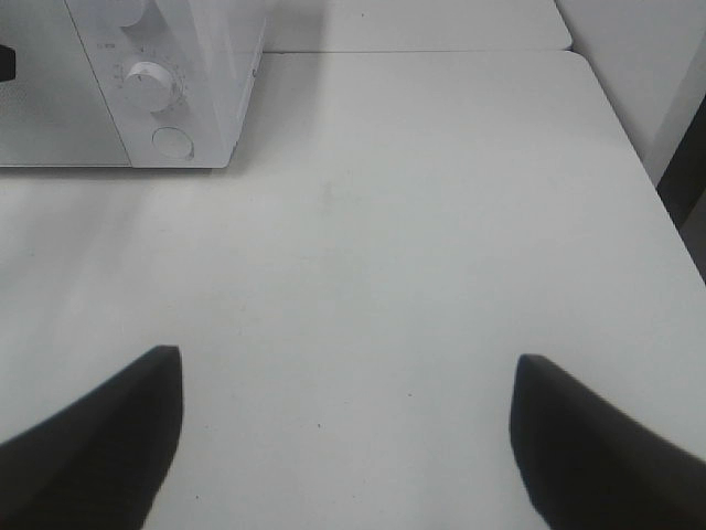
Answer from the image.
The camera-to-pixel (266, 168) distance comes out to 54.9cm.
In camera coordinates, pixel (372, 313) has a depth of 42.9cm.
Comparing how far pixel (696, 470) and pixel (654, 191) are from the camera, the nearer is pixel (696, 470).
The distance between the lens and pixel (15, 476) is 6.5cm.
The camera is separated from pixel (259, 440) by 36.4cm.
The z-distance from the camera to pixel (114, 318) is 43.1cm.
